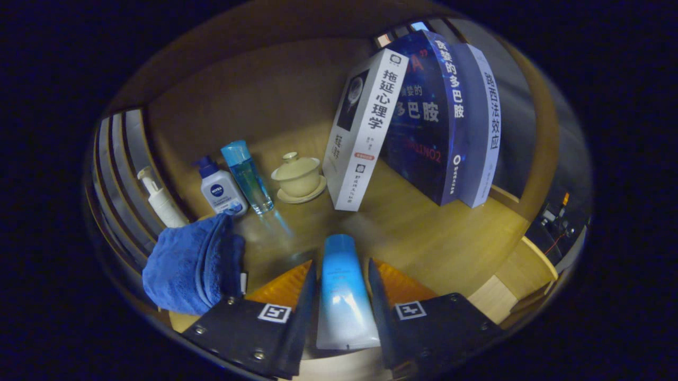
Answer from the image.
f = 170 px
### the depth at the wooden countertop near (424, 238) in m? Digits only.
0.169

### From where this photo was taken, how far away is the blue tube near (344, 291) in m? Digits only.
0.107

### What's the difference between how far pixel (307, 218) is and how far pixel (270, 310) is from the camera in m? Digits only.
0.177

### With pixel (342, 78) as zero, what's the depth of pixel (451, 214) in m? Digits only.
-0.074

